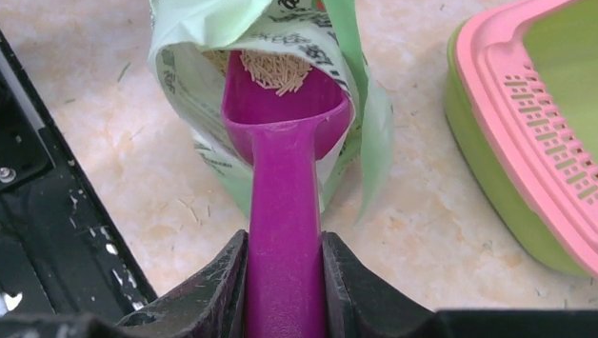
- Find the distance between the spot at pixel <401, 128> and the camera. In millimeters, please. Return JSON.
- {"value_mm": 433}
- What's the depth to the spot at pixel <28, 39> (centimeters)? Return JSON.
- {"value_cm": 44.6}
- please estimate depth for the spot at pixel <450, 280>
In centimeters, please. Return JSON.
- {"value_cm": 36.3}
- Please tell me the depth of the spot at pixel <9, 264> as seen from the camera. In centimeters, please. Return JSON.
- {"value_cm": 33.2}
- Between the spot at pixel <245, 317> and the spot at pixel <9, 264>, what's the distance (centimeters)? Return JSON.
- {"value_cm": 31.9}
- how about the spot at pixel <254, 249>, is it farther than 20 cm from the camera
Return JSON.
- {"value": false}
